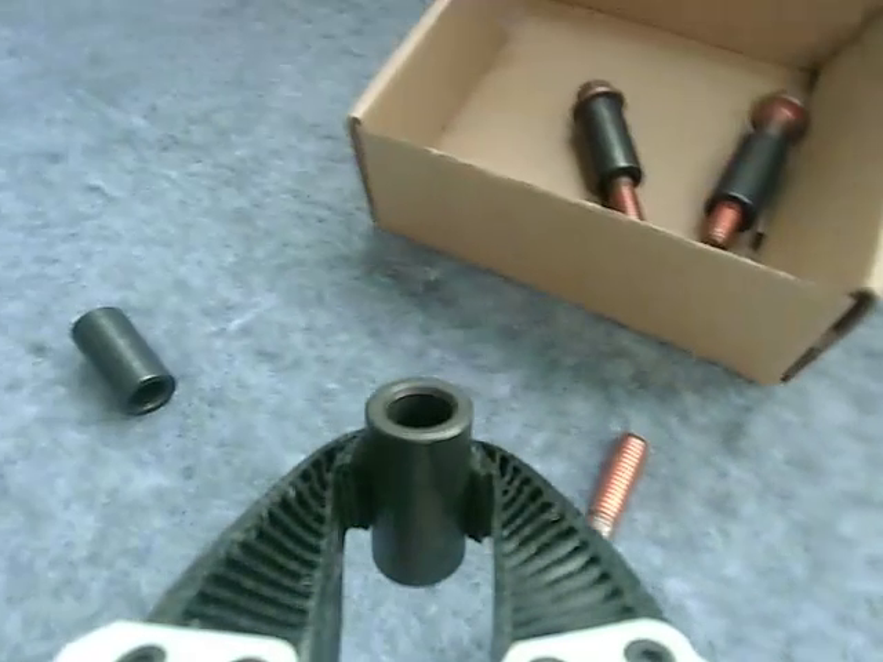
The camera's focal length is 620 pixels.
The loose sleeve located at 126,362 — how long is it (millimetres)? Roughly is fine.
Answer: 38 mm.
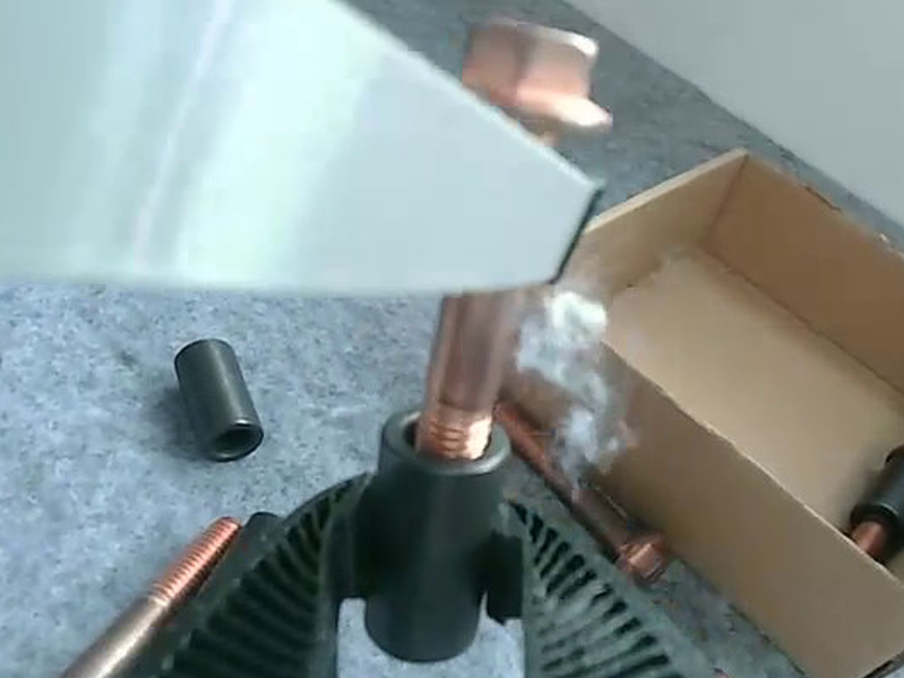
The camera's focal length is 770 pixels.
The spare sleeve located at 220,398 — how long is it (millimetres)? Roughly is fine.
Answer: 38 mm.
